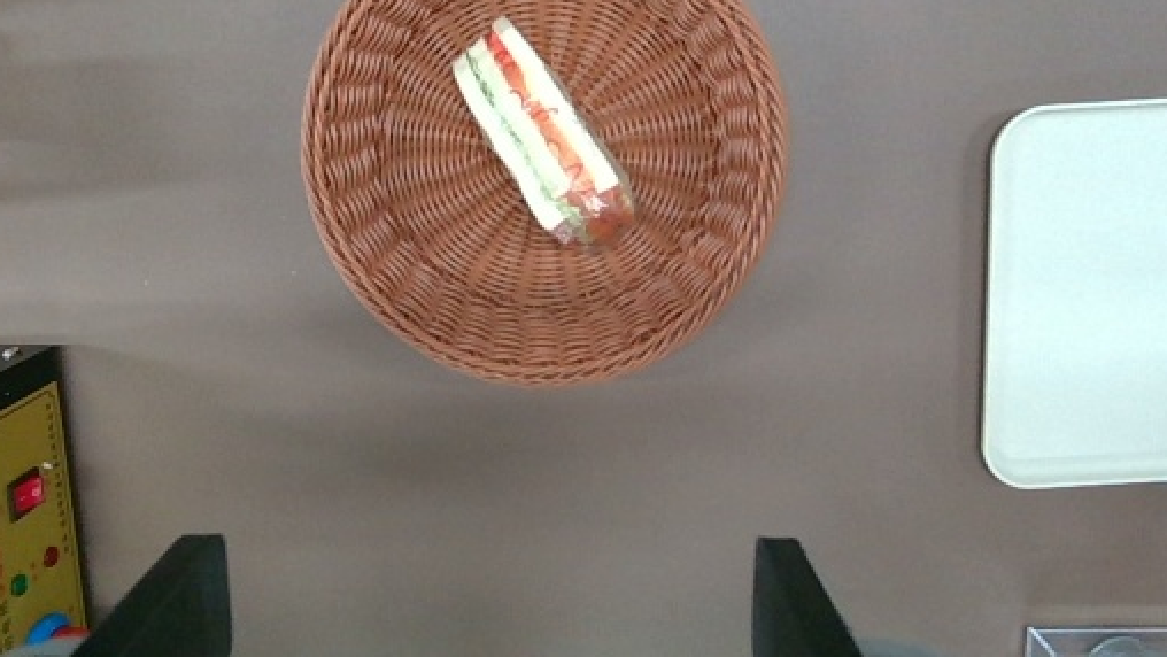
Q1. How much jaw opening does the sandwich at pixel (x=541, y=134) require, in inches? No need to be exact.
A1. ~2 inches

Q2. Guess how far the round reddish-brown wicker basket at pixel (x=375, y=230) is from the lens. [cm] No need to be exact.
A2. ~58 centimeters

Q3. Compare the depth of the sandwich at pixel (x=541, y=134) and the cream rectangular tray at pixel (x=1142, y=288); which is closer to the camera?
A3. The sandwich

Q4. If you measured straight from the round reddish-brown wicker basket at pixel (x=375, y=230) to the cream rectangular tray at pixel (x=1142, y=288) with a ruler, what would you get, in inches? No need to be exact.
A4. ~20 inches

